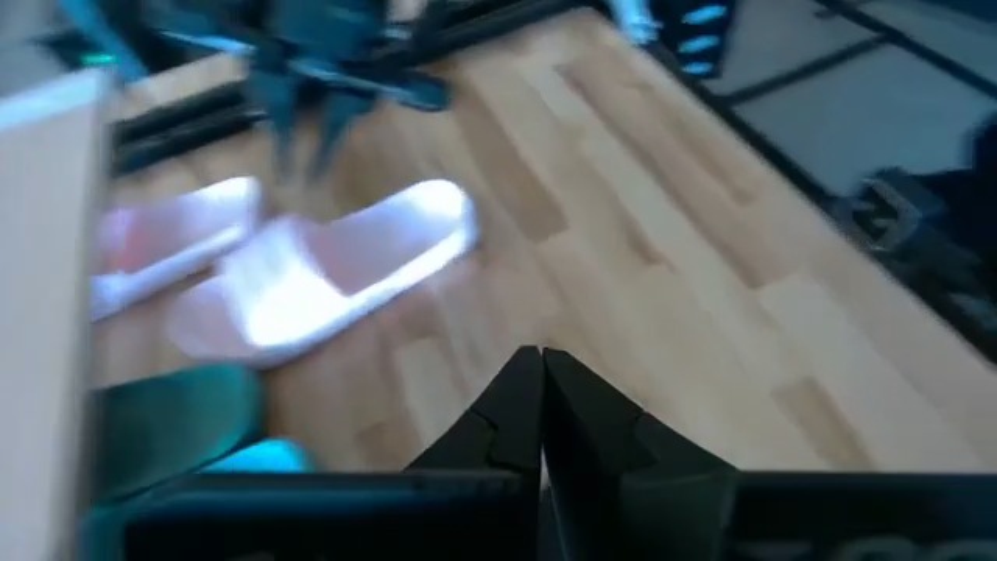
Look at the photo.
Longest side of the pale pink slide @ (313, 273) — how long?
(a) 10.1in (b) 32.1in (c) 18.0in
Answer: a
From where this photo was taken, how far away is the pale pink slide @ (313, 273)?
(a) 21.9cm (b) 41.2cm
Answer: b
